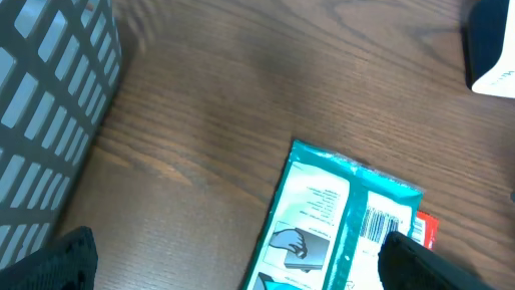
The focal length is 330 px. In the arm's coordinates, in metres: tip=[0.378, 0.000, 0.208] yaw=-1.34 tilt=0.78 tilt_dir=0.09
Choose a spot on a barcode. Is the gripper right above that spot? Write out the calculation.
Barcode: at (379, 222)
Going straight down, the gripper lands at: (207, 243)
Gap right in the image ≈ 0.160 m
Gap up in the image ≈ 0.020 m
Image right, in the arm's axes = (cos(yaw), sin(yaw)) = (cos(-1.34), sin(-1.34)) = (0.229, -0.973)
Image up, in the arm's axes = (-sin(yaw), cos(yaw)) = (0.973, 0.229)
Move = gap right × image right + gap up × image up = 0.160 × (0.229, -0.973) + 0.020 × (0.973, 0.229) = (0.056, -0.151) m
Goal = tip + move = (0.378, 0.000) + (0.056, -0.151) = (0.434, -0.151) m
Distance to move = √(0.056² + (-0.151)²) = 0.161 m
Lined up (within 0.02 m)? 0.161 ≥ 0.02, so no
